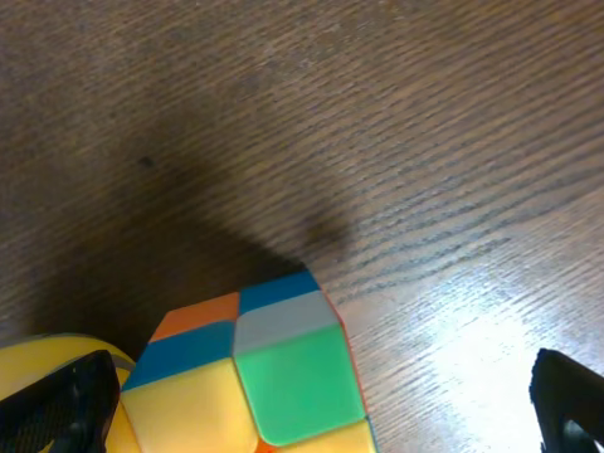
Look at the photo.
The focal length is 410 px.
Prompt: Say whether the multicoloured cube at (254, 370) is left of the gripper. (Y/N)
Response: Y

